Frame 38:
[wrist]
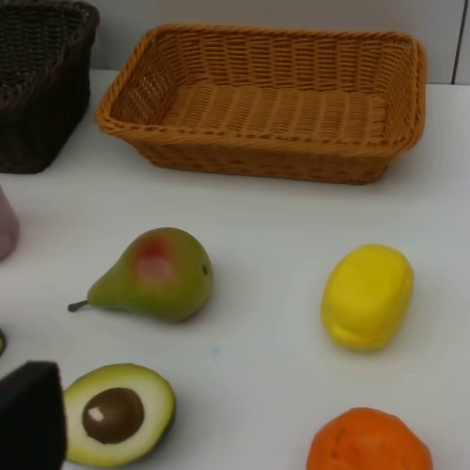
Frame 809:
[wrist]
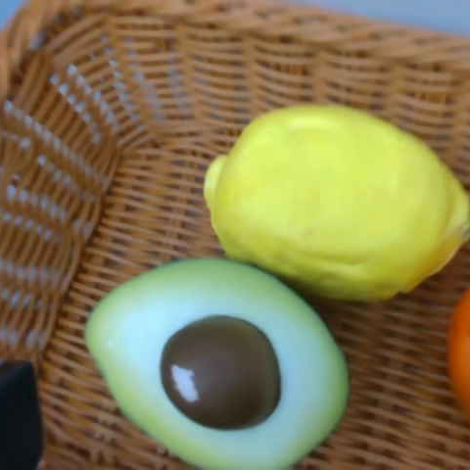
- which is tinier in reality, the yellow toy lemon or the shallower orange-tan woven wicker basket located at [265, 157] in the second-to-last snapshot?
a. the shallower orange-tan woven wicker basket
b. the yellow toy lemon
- b
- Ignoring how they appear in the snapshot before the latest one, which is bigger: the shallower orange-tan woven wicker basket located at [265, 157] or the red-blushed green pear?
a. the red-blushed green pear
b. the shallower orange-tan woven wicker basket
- b
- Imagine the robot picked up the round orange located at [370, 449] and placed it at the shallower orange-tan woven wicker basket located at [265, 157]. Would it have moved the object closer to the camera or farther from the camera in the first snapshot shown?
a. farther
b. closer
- a
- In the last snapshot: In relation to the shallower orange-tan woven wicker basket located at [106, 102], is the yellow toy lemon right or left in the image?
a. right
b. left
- a
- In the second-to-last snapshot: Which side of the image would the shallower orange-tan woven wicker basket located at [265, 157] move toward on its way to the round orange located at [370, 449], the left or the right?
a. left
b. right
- b
